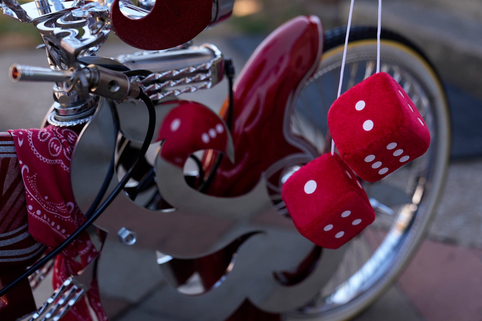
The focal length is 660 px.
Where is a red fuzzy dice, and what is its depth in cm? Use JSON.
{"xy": [377, 127], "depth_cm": 56.7}
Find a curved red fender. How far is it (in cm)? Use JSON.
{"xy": [269, 105], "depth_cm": 79.2}
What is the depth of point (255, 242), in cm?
79.1
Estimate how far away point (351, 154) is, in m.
0.578
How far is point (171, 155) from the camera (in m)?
0.696
